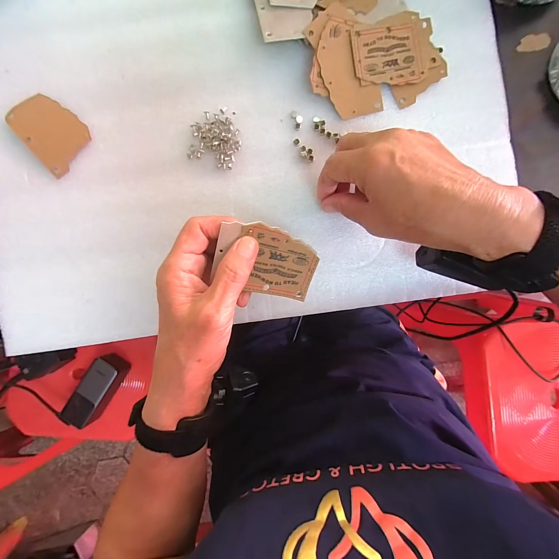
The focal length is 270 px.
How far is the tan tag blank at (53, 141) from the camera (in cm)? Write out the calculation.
Edge pixels: (10, 110), (68, 171)
Actual size: about 8.4 cm
Size in the image = sqrt((68 - 10)^2 + (171 - 110)^2) = 84 px
Distance = focal length * actual size / size in the image = 270 * 8.4 / 84 = 27.0 cm
